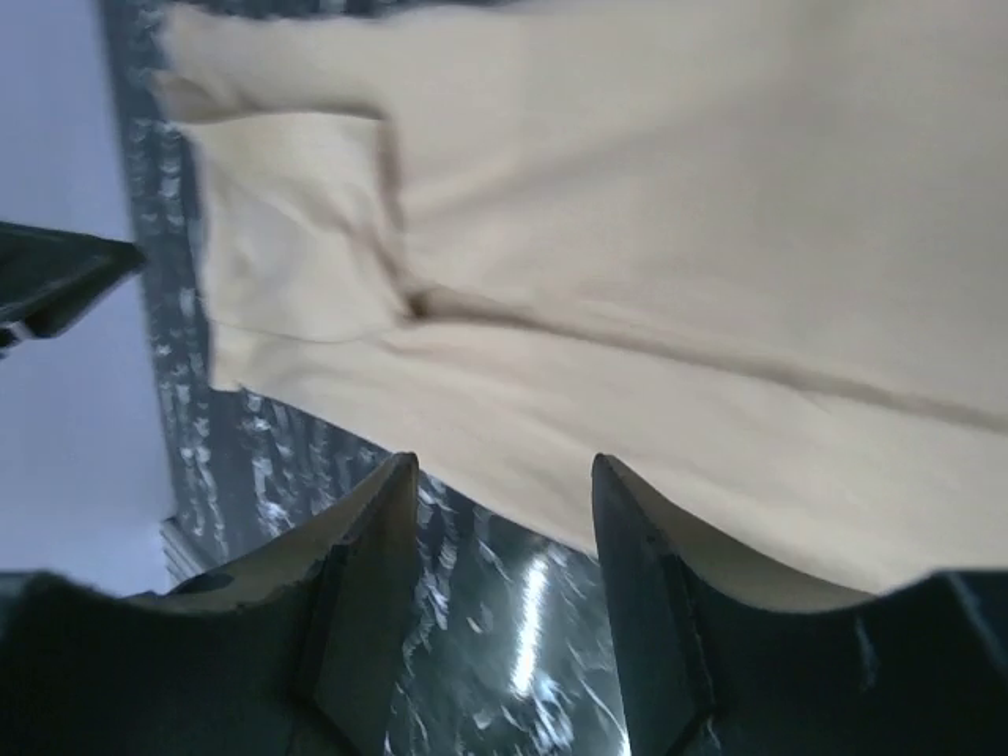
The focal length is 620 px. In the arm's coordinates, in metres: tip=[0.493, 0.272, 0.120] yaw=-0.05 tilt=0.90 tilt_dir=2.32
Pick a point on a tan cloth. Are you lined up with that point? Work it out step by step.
Tan cloth: at (695, 235)
Spot straight below the gripper: (692, 377)
Error right in the picture ≈ -0.001 m
Error up in the picture ≈ 0.050 m
Picture right, in the arm's axes = (cos(yaw), sin(yaw)) = (cos(-0.05), sin(-0.05)) = (0.999, -0.050)
Picture up, in the arm's axes = (-sin(yaw), cos(yaw)) = (0.050, 0.999)
Move = error right × picture right + error up × picture up = -0.001 × (0.999, -0.050) + 0.050 × (0.050, 0.999) = (0.002, 0.050) m
Target = tip + move = (0.493, 0.272) + (0.002, 0.050) = (0.495, 0.322) m
Distance to move = √(0.002² + 0.050²) = 0.050 m
Lined up (within 0.02 m)? 0.050 ≥ 0.02, so no
